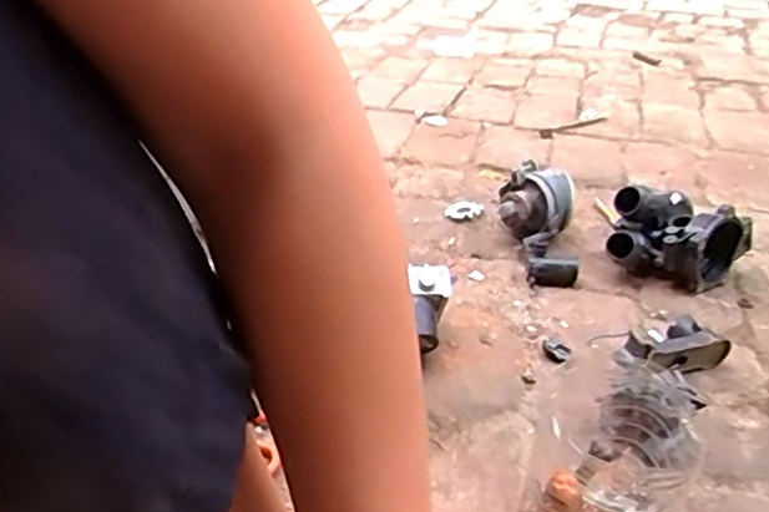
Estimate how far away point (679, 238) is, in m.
0.84
